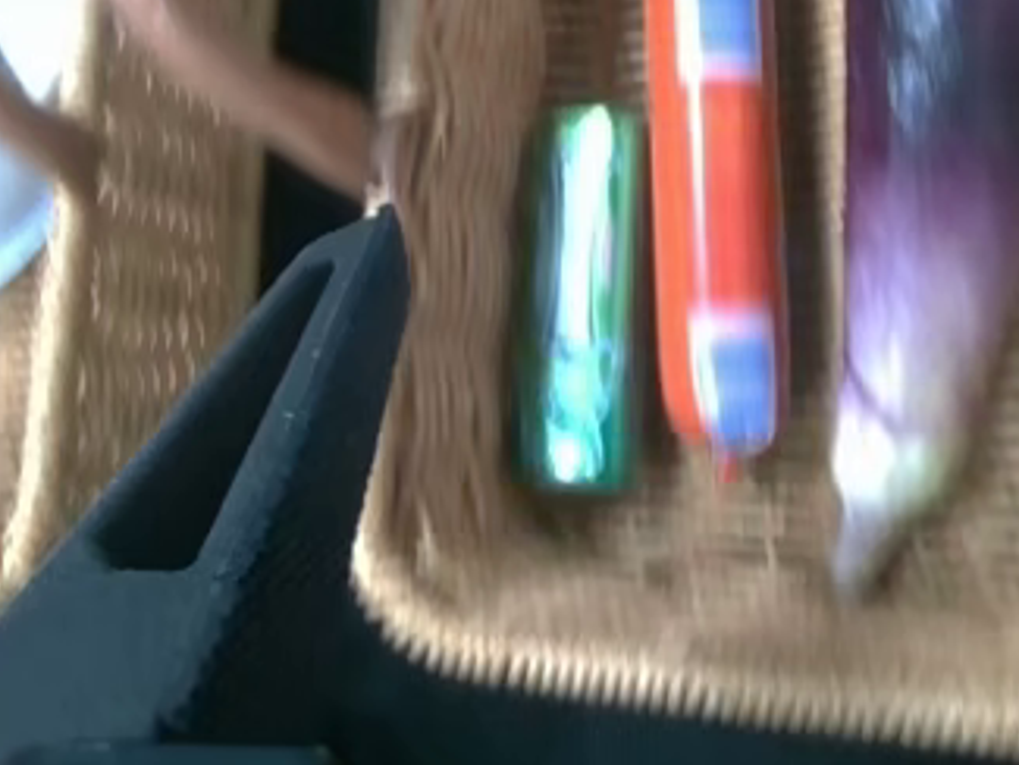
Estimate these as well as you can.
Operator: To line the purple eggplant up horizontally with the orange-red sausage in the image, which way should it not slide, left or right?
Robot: right
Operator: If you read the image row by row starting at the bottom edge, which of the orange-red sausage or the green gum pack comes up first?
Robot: the green gum pack
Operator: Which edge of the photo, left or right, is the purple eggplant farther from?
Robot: left
